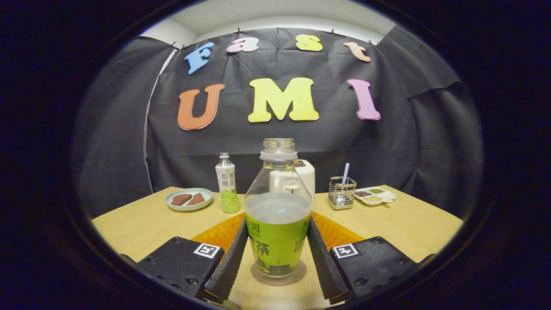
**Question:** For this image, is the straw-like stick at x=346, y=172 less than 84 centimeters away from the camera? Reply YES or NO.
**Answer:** YES

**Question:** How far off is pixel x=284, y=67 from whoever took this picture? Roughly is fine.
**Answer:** 59 centimeters

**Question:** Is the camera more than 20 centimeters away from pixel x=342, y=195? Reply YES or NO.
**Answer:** YES

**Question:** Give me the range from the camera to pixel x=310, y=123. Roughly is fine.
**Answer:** 60 centimeters

